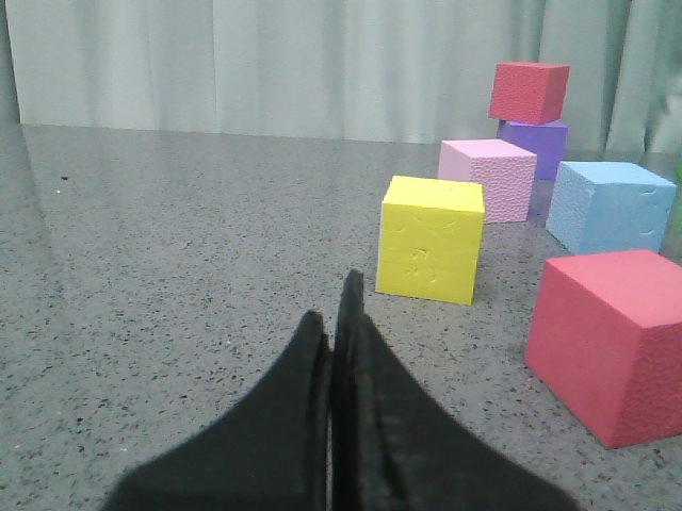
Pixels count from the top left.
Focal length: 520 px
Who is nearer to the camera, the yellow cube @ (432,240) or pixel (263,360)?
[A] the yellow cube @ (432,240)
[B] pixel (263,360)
B
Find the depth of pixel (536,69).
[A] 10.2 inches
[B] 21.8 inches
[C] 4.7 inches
B
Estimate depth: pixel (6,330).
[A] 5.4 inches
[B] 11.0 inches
B
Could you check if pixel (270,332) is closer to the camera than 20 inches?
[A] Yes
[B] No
A
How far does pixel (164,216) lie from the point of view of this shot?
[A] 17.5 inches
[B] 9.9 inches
A
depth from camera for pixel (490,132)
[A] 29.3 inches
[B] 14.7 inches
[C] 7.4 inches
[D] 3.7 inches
A
